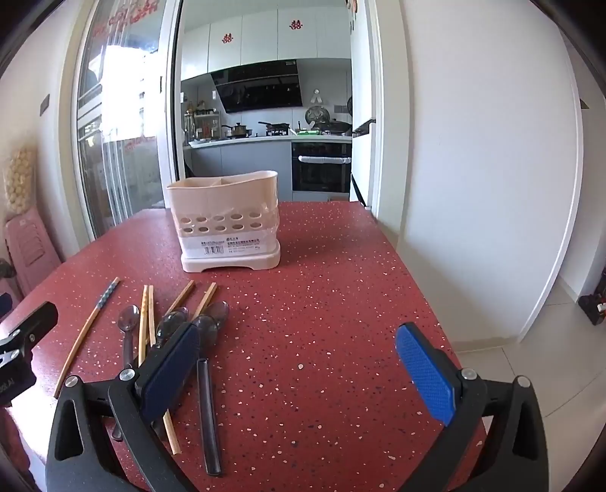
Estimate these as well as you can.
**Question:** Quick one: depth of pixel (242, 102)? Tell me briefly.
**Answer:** Pixel (242, 102) has a depth from the camera of 2003 mm.

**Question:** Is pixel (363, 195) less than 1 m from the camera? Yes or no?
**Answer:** Yes

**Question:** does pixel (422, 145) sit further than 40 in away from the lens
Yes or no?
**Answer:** No

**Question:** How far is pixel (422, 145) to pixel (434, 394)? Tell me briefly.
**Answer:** Going straight from pixel (422, 145) to pixel (434, 394) covers 543 mm.

